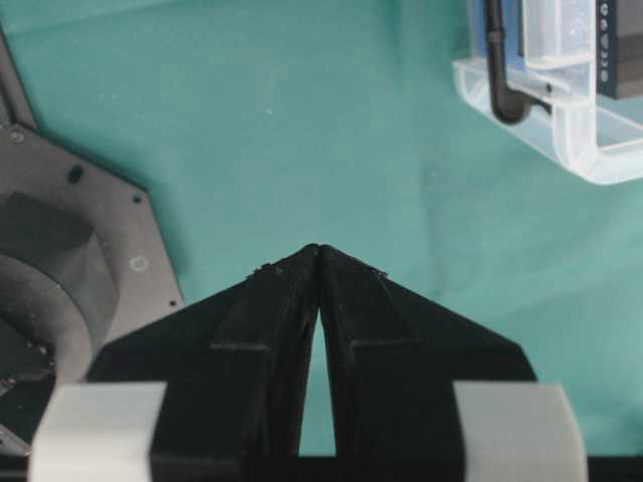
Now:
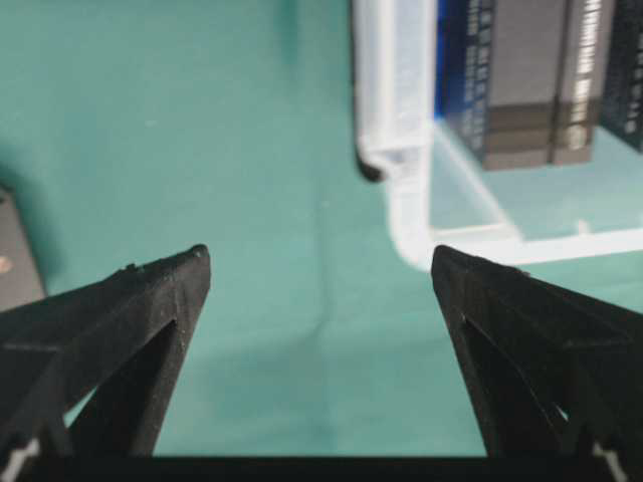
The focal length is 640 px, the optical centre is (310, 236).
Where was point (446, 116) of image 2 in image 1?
hidden
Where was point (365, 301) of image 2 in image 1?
[474, 269]
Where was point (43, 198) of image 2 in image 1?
[169, 197]
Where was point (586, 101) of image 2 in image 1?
out of view
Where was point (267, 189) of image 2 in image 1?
[379, 165]
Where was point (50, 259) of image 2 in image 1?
[176, 259]
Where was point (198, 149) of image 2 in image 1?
[313, 132]
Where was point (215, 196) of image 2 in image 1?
[330, 178]
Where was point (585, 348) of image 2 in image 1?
on the gripper
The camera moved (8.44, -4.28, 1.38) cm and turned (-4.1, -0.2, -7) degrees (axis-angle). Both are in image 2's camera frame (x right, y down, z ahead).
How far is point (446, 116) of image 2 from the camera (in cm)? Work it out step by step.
Match in image 1: hidden, so can't triangulate
Depth by eye ≈ 34.6 cm
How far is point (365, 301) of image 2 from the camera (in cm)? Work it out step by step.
Match in image 1: (474, 269)
Lens distortion: small
Without the rotation = (474, 269) rotated by (4.1, 0.2, 7) degrees = (474, 243)
Shift in x = 474 − 365 = 109 px
Pixels from centre = 474 − 310 = 164 px
Depth = (focal length × move right − pixels from centre × move ahead) ÷ shift = (640 × 8.44 − 164 × 1.38) ÷ 109 = (5401.6 − 226.32) ÷ 109 = 5175.28 ÷ 109 = 47.5 cm
